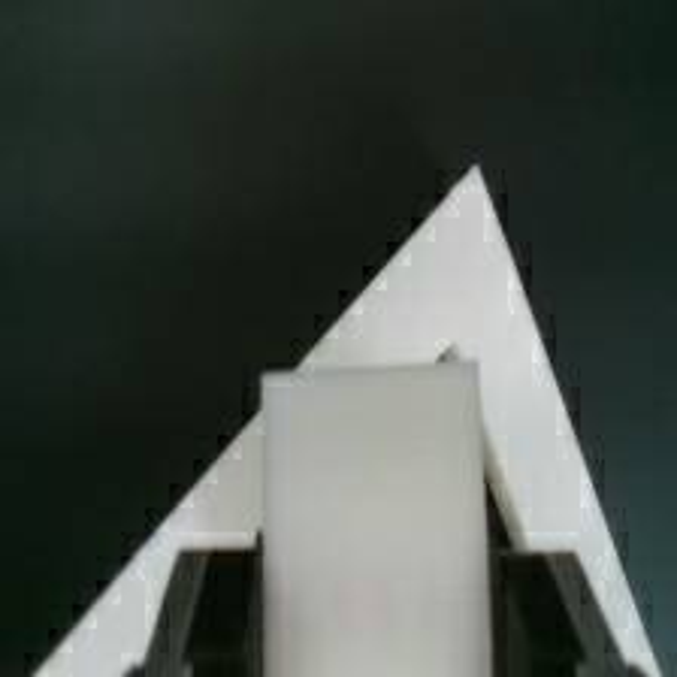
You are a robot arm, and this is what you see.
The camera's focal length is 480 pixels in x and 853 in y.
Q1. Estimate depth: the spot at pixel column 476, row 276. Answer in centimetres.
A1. Approximately 13.8 cm.

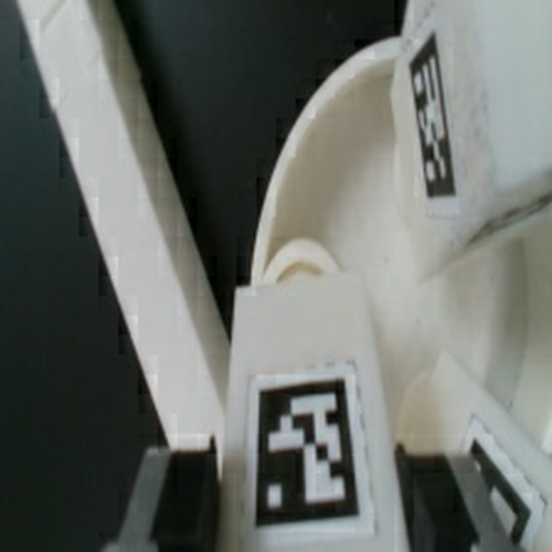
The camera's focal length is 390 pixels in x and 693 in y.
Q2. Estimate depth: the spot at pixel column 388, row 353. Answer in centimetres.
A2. Approximately 15.1 cm.

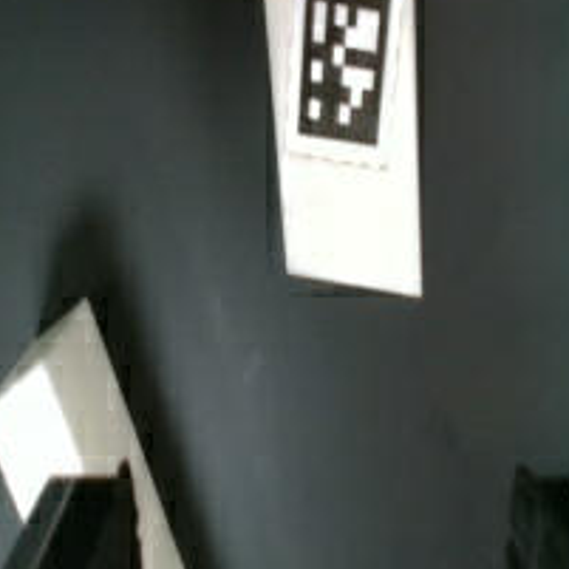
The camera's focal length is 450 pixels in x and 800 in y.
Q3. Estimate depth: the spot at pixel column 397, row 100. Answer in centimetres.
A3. Approximately 10.9 cm.

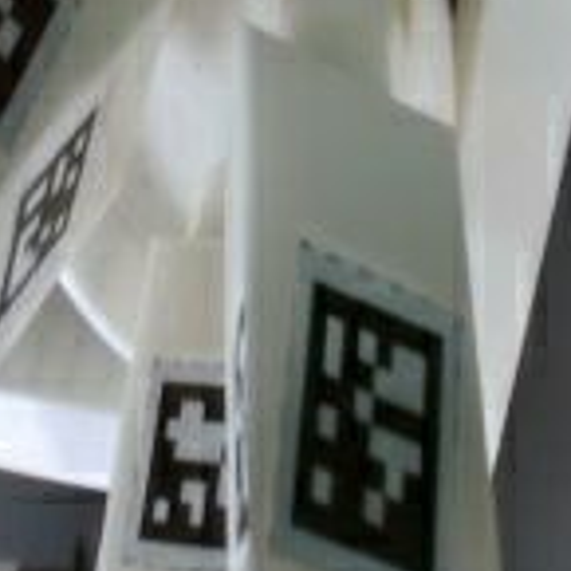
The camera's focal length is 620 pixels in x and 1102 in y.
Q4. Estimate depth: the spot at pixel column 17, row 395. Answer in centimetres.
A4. Approximately 17.7 cm.

